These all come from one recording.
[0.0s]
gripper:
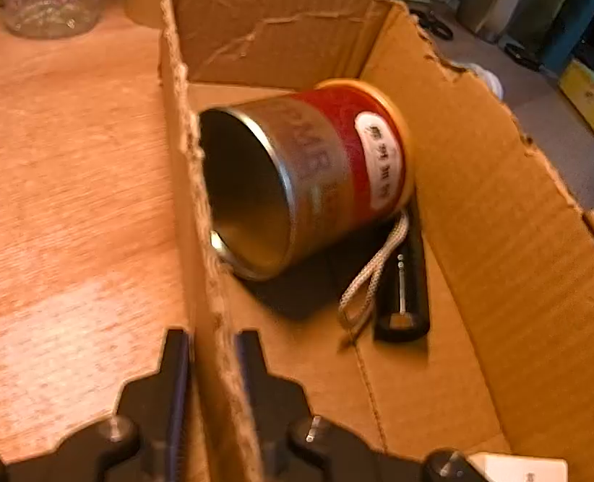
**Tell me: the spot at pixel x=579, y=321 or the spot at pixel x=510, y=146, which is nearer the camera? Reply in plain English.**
The spot at pixel x=579, y=321, by the look of it.

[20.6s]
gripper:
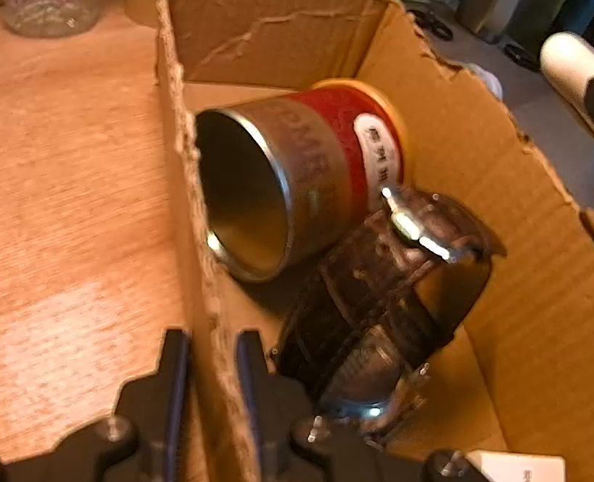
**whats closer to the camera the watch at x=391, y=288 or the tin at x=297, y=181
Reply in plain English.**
Looks like the watch.

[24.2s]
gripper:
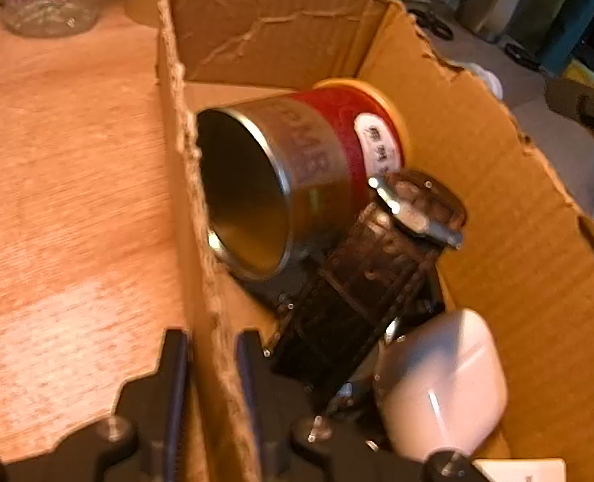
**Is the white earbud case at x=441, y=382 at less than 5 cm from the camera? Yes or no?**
No

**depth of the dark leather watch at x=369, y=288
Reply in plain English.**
About 9.8 cm from the camera.

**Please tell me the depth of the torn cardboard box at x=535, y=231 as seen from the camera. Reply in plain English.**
Its depth is about 14.8 cm.

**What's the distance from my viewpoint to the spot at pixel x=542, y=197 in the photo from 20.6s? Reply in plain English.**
Its depth is about 14.6 cm.

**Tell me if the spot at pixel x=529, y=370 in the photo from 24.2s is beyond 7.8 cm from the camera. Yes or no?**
Yes

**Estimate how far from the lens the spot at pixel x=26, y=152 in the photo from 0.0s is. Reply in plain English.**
About 15.2 cm from the camera.

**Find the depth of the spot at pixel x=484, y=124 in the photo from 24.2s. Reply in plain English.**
Roughly 16.8 cm from the viewpoint.

